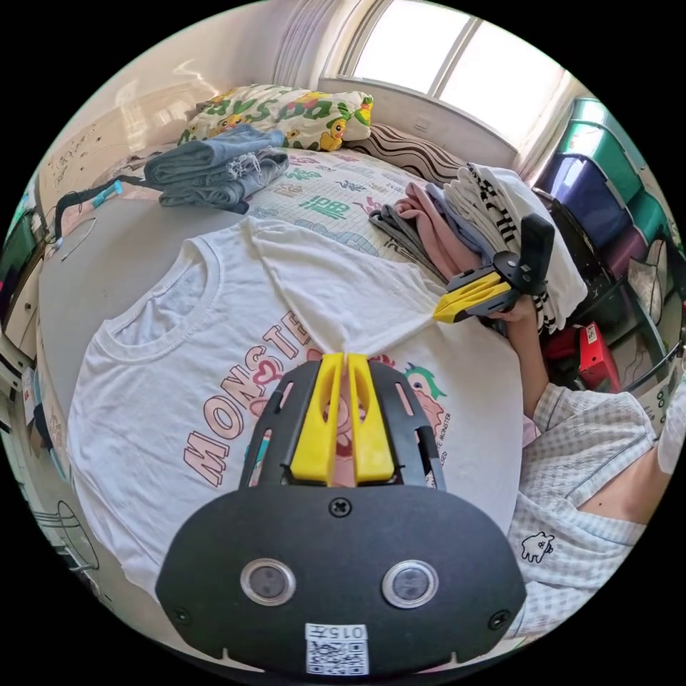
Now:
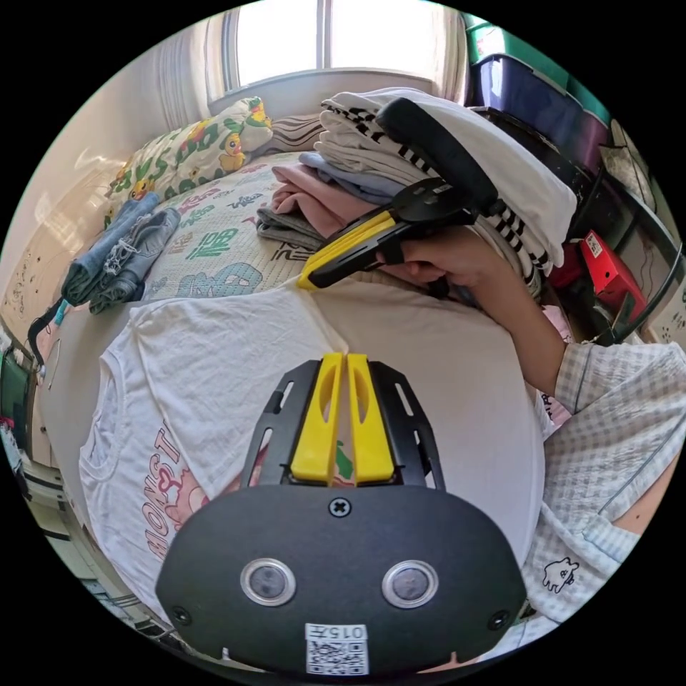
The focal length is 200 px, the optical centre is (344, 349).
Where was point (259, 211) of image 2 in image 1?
[385, 206]
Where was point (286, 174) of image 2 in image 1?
[417, 193]
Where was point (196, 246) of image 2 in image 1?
[307, 200]
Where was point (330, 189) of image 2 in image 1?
[441, 219]
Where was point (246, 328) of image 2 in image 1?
[375, 282]
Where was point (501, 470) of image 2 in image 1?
[507, 432]
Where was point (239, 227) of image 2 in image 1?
[350, 205]
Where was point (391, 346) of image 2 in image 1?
[461, 334]
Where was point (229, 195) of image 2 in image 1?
[332, 172]
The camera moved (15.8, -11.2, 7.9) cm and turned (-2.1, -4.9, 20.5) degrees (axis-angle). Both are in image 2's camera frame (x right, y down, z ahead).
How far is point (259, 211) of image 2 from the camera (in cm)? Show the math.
Match in image 1: (385, 206)
Lens distortion: too large to triangulate
Depth by eye ≈ 29.7 cm
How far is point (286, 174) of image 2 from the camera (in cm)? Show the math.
Match in image 1: (417, 193)
Lens distortion: too large to triangulate
Depth by eye ≈ 25.8 cm
